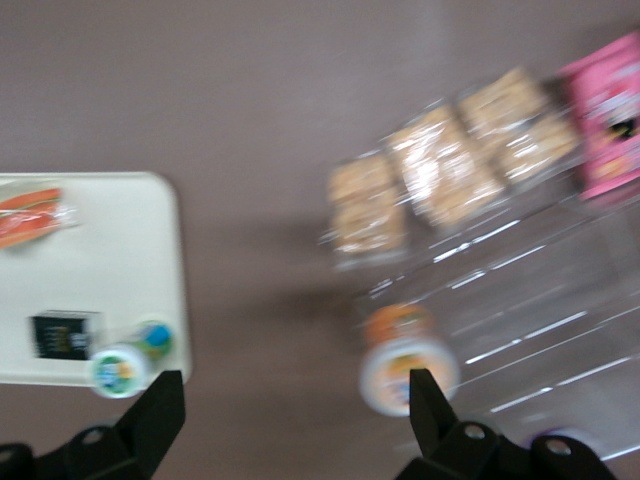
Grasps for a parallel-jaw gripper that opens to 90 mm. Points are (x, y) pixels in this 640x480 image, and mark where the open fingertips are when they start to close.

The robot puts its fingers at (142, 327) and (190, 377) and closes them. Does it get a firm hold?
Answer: No

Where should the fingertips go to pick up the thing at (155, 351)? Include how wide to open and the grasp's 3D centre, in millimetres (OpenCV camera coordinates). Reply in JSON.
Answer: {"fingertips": [[108, 332], [157, 382]], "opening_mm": 75, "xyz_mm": [-207, 126, 413]}

